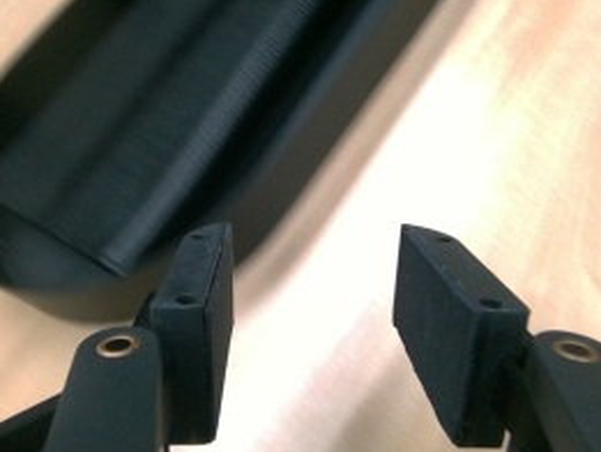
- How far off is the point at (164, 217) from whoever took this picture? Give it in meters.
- 0.168 meters
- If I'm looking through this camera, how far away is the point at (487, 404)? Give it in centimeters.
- 7.8 centimeters
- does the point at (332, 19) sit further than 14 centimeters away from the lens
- yes
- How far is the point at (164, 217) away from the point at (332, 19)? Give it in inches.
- 4.4 inches
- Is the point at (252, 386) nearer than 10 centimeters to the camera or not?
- no
